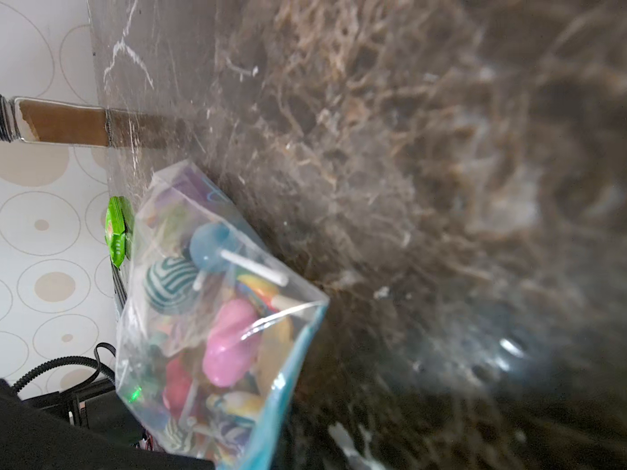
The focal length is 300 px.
Measured left/right from the fingertips, the green packet seen at [119, 215] sits 21.4 centimetres left.
The side-to-side move that centers the gripper on the brown-filled bottle seen at [29, 119] is 27.6 centimetres left.
The remaining forward travel before the fingers are even with the brown-filled bottle seen at [29, 119] is 27.8 centimetres.
